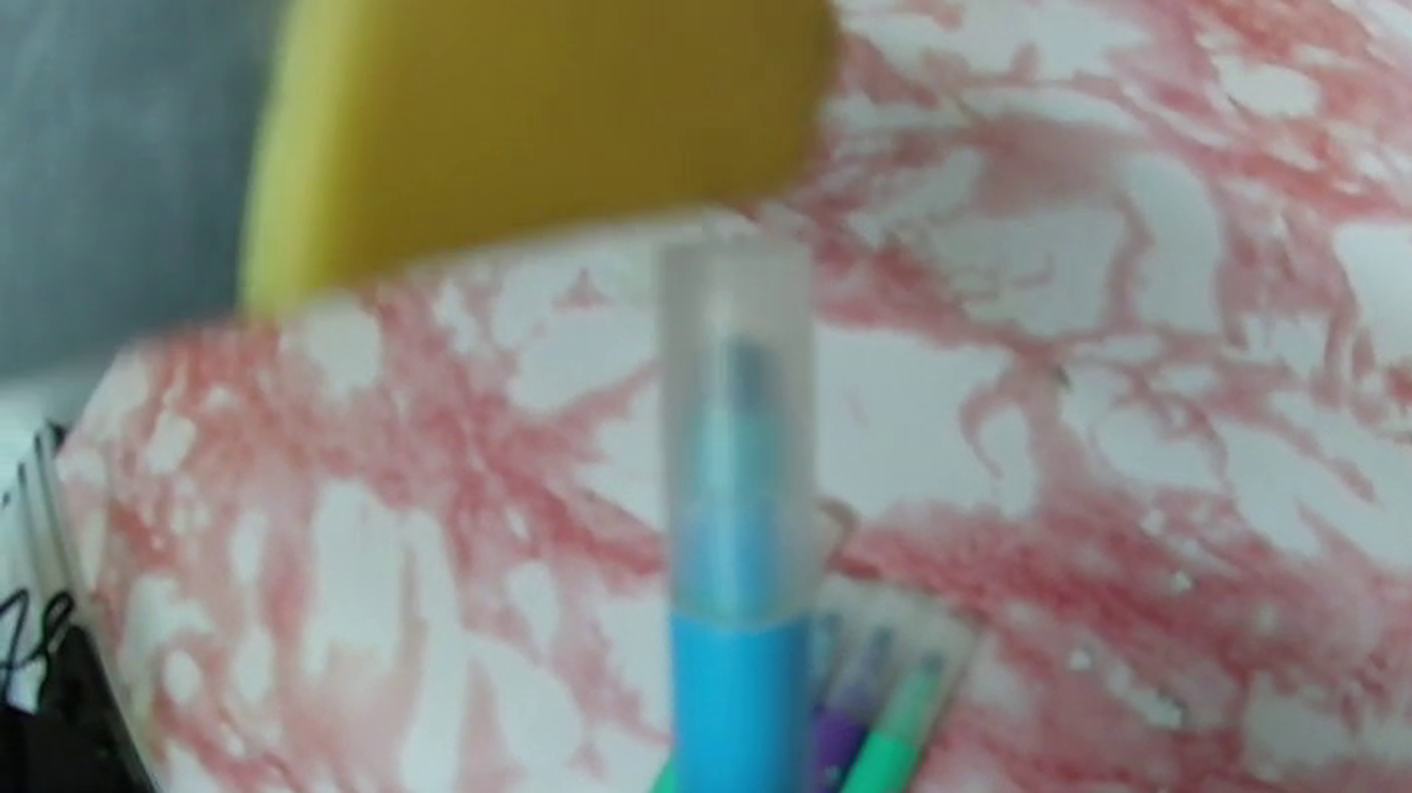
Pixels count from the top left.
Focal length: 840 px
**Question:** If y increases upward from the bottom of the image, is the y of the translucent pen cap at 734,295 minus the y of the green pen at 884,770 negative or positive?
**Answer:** positive

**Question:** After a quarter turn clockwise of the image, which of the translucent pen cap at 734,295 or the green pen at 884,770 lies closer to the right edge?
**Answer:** the translucent pen cap

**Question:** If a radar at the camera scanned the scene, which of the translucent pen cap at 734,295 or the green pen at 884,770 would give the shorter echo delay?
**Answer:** the translucent pen cap

